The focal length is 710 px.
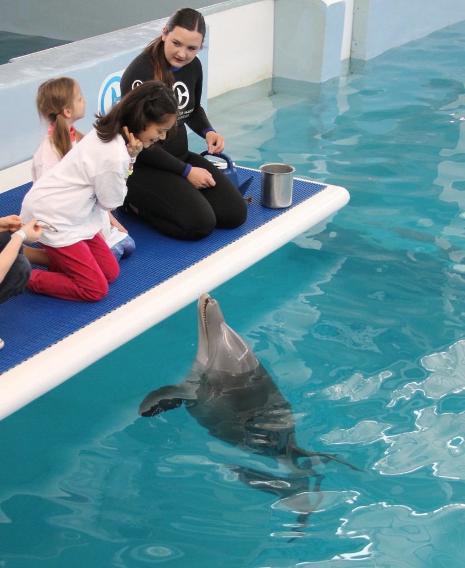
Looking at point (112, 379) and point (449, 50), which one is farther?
point (449, 50)

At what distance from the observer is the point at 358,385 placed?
126 inches

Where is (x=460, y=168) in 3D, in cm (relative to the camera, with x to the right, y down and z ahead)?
(172, -87, 538)

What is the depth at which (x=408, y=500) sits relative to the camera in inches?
104

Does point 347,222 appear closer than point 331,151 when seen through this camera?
Yes

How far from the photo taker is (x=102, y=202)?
2.92m

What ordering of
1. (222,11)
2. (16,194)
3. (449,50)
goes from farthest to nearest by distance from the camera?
1. (449,50)
2. (222,11)
3. (16,194)

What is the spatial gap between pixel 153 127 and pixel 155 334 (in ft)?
3.71

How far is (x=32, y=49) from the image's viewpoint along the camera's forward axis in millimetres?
9398

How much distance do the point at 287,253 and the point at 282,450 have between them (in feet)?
6.20

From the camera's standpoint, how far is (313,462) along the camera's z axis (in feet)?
8.88

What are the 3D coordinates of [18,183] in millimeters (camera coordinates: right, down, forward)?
(-1304, -610, 4320)

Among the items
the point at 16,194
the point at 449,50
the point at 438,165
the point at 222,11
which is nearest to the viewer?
the point at 16,194

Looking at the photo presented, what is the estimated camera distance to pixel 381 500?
2633 millimetres

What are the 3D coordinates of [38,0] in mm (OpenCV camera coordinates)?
(-2706, -3958, 9914)

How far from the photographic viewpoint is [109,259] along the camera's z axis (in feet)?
10.3

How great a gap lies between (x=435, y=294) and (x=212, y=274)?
4.37 feet

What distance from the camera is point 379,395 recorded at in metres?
3.15

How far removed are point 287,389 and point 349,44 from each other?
6.18 metres

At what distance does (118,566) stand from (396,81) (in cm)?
633

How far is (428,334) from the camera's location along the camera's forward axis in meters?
3.57

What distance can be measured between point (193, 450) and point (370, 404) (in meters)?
0.81

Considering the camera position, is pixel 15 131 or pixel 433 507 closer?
pixel 433 507
